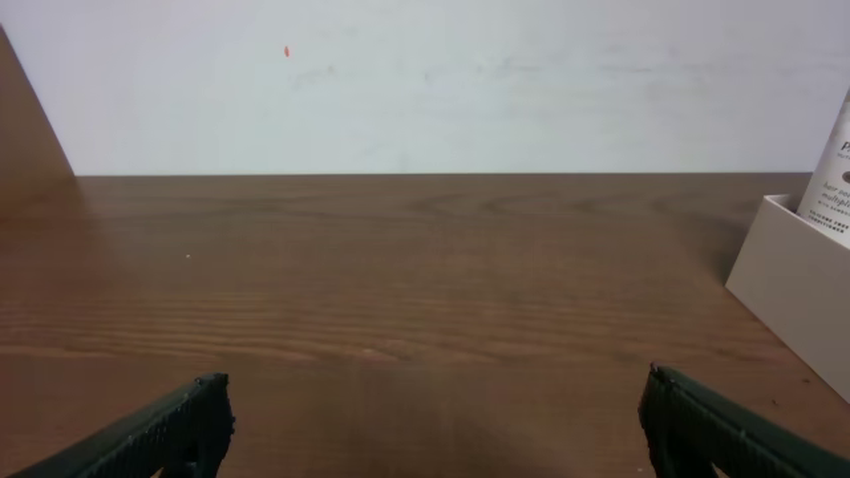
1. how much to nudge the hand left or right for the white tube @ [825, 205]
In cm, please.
27.4 cm to the right.
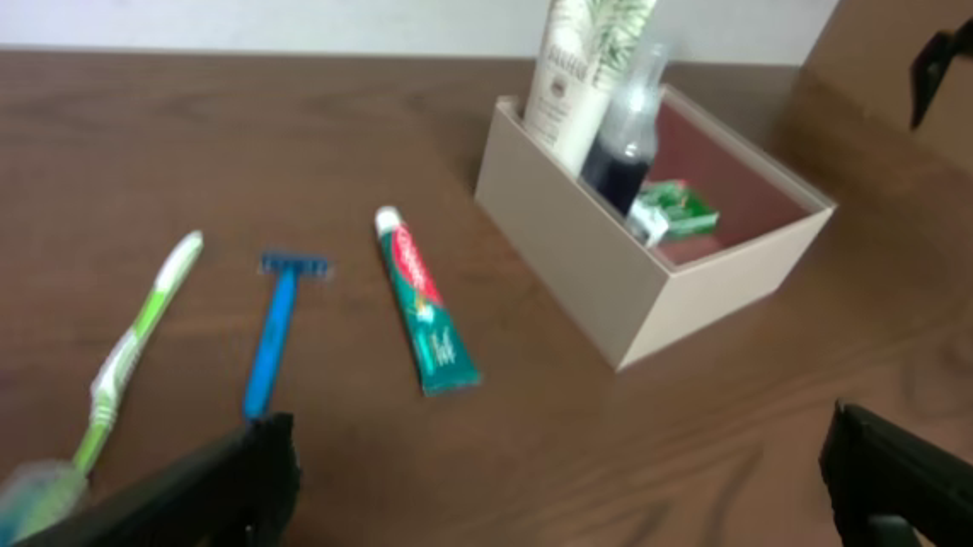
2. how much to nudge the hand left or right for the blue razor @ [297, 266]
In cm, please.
15.8 cm to the left.
